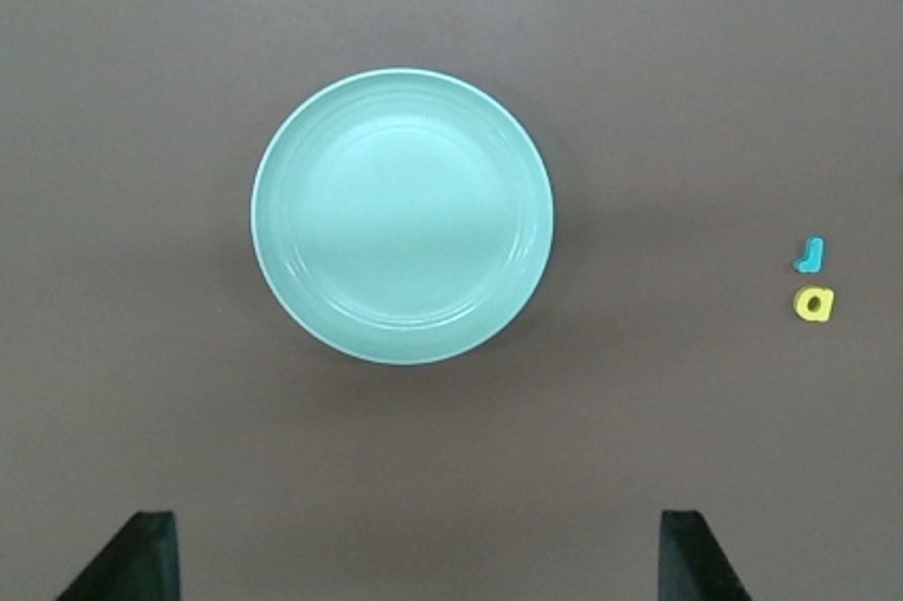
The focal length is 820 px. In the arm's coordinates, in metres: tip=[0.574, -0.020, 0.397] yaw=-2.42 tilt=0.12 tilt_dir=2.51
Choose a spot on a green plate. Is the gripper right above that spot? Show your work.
Green plate: pixel (404, 211)
Where the gripper would land: (442, 192)
Error right in the picture ≈ -0.026 m
Error up in the picture ≈ -0.013 m
Picture right, in the arm's axes = (cos(yaw), sin(yaw)) = (cos(-2.42), sin(-2.42)) = (-0.751, -0.661)
Picture up, in the arm's axes = (-sin(yaw), cos(yaw)) = (0.661, -0.751)
Move = error right × picture right + error up × picture up = -0.026 × (-0.751, -0.661) + (-0.013) × (0.661, -0.751) = (0.011, 0.027) m
New position = tip + move = (0.574, -0.020) + (0.011, 0.027) = (0.585, 0.007) m
Distance to move = √(0.011² + 0.027²) = 0.029 m
Lined up (within 0.02 m)? 0.029 ≥ 0.02, so no
